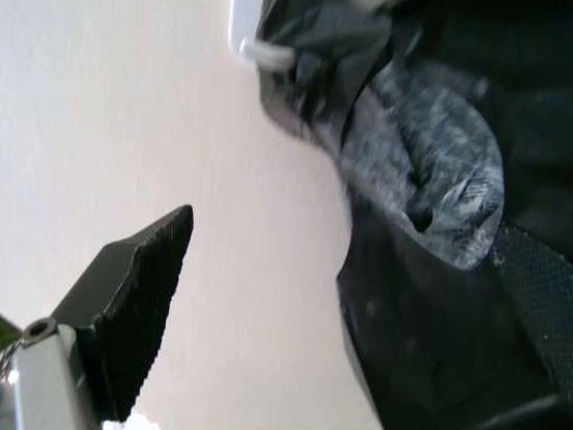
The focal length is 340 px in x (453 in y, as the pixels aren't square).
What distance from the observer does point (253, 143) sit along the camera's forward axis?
0.733ft

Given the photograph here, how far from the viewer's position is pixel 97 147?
0.980 ft

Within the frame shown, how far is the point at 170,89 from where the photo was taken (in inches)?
9.11

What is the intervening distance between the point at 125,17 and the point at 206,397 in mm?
351

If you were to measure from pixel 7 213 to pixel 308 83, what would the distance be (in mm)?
475

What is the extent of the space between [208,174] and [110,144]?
100mm

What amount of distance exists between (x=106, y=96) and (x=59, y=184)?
0.139m

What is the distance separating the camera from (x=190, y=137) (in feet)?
0.802

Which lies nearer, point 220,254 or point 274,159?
point 274,159

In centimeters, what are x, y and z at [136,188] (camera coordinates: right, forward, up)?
(-13.2, 30.0, 1.8)

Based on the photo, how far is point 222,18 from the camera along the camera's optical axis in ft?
0.627

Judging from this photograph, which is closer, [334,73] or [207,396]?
[334,73]

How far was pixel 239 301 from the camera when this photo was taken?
313 mm

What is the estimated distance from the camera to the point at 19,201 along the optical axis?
1.341 feet

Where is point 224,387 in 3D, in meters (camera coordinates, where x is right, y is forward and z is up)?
(-0.074, 0.408, -0.155)

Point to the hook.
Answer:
(254, 24)

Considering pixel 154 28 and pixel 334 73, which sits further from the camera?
pixel 154 28

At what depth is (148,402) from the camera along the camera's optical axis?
528 millimetres
